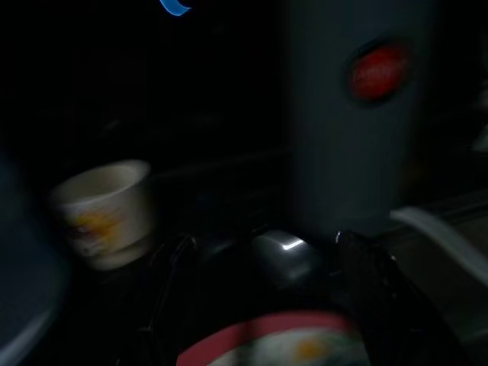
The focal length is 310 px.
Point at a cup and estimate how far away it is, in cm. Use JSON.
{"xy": [102, 202], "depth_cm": 27.3}
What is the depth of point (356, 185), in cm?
29.1
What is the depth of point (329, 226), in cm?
31.3
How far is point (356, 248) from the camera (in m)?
0.095
